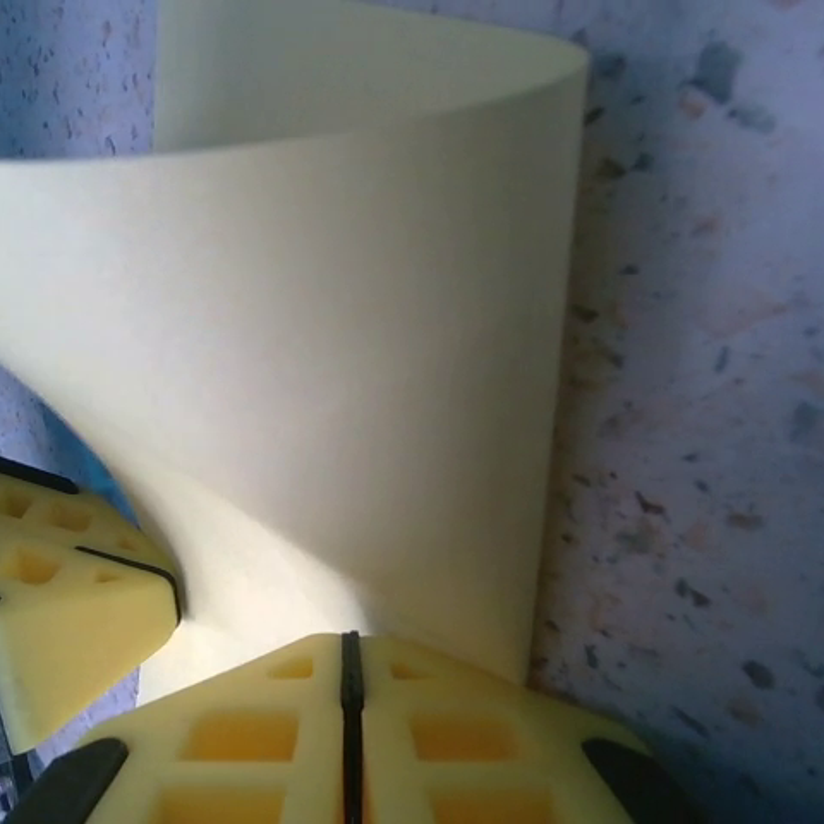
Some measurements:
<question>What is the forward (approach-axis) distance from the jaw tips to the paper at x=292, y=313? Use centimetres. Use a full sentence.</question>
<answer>The remaining forward travel before the fingers are even with the paper at x=292, y=313 is 0.9 cm.</answer>
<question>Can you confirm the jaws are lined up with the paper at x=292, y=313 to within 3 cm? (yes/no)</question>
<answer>no</answer>
